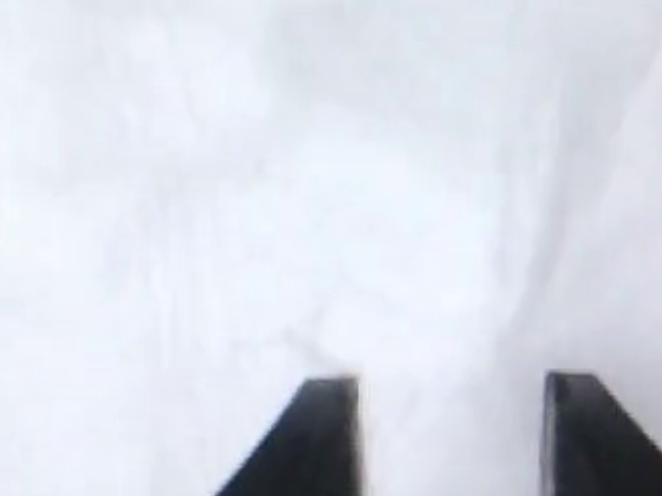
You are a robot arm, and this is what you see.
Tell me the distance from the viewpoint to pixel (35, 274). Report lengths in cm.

30.8 cm

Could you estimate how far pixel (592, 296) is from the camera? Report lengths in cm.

28.0 cm

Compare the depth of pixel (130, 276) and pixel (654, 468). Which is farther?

pixel (130, 276)

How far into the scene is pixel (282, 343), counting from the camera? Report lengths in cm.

29.4 cm

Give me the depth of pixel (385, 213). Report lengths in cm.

29.2 cm

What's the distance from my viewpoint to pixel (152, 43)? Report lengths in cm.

31.0 cm

